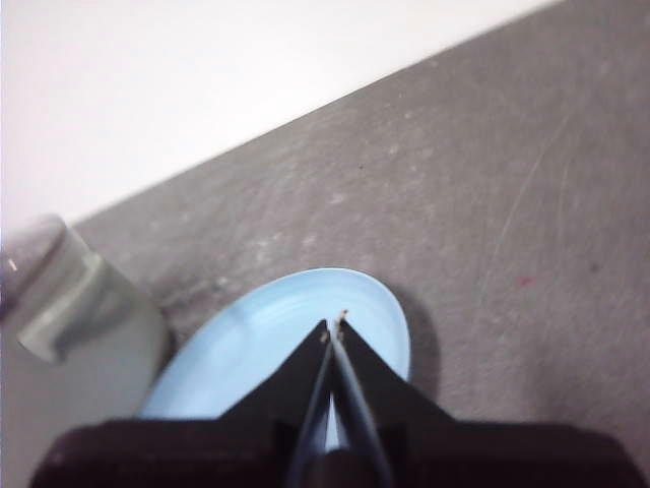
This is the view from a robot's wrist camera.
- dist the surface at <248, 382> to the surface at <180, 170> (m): 0.66
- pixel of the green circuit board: not visible
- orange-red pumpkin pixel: not in the image
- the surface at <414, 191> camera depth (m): 0.42
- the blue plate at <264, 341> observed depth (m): 0.35
